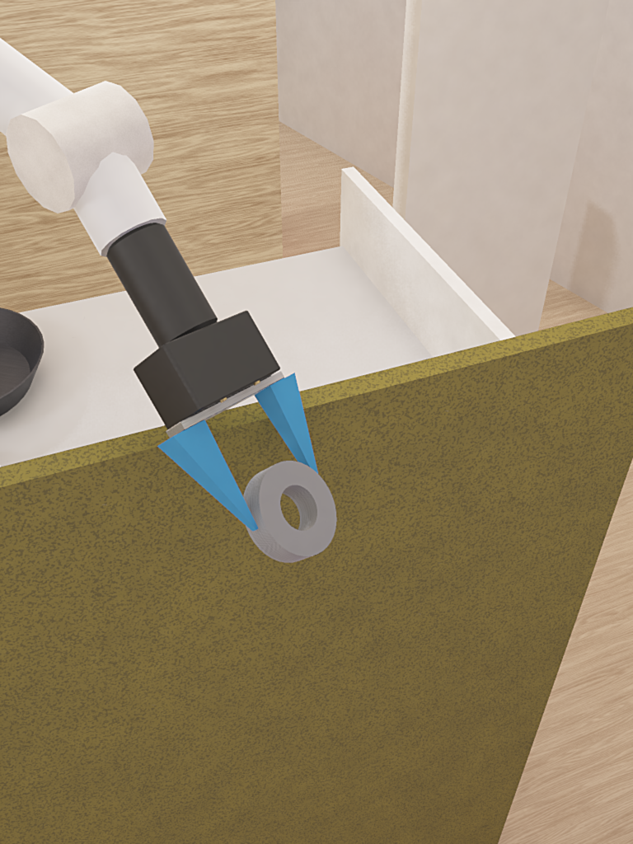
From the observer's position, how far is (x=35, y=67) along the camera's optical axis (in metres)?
0.569

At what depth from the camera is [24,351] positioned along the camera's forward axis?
1170 millimetres

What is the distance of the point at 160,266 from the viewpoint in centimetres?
55.7

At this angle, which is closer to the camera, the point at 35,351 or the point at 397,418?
the point at 397,418

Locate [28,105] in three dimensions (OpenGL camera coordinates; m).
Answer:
(-0.186, 0.205, -0.552)

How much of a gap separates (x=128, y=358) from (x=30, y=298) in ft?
1.880

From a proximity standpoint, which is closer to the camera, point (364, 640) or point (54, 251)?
point (364, 640)

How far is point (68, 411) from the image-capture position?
3.582 feet

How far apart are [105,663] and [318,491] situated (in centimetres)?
28.3

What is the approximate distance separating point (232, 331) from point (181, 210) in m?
1.143

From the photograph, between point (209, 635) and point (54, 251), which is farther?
point (54, 251)

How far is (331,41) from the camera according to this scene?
3226 mm

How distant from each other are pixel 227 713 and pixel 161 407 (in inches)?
16.94

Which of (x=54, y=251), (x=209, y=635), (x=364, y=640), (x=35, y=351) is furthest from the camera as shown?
(x=54, y=251)

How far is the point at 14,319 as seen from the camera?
1.177m

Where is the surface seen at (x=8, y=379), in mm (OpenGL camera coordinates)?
(-409, 56, -1133)

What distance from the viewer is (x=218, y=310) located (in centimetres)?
126.0

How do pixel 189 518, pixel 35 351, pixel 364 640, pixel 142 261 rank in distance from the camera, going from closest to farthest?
pixel 142 261, pixel 189 518, pixel 364 640, pixel 35 351

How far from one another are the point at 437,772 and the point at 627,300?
1816 millimetres

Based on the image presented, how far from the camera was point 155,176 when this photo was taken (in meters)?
1.583

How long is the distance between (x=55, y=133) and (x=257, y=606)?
1.417 feet

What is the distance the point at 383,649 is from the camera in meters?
0.901

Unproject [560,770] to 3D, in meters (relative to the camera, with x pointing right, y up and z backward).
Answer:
(0.449, -0.641, -1.572)
